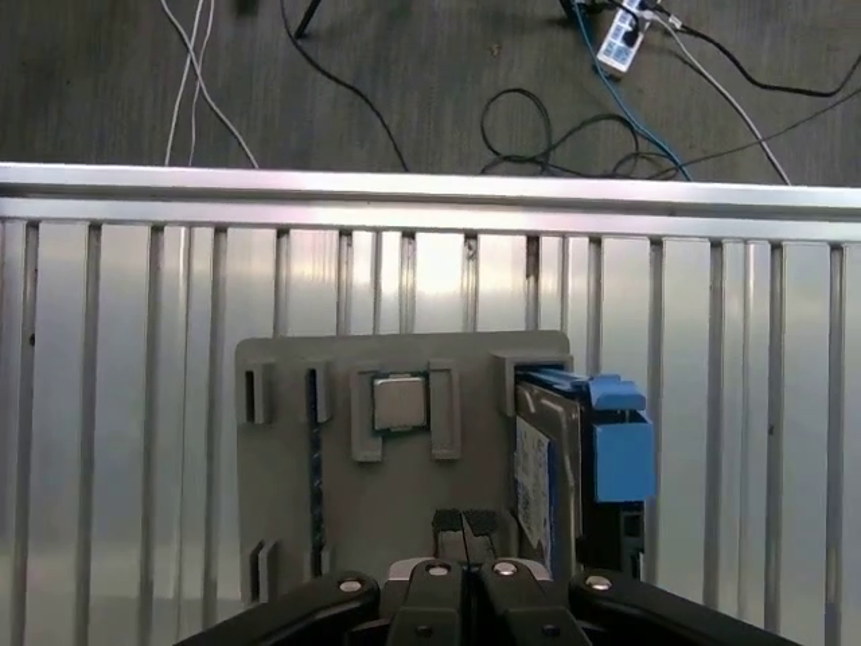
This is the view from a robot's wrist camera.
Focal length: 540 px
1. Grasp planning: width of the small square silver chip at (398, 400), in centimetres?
3.2
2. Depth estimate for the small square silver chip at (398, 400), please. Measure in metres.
0.321
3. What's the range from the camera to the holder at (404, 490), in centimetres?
32.8
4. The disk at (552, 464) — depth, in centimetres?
21.8
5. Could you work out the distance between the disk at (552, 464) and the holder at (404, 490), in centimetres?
13.5
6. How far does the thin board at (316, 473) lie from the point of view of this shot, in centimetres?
31.6
